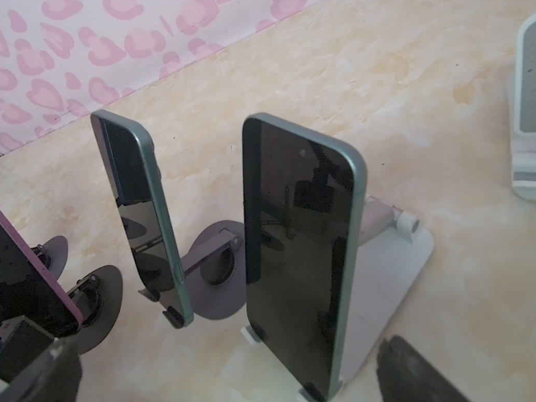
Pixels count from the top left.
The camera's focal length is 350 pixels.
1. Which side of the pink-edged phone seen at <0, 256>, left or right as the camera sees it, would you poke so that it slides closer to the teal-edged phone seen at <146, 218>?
left
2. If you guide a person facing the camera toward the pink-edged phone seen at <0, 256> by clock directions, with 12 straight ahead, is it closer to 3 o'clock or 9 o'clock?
3 o'clock
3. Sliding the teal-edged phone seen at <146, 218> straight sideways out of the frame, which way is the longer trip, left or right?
right
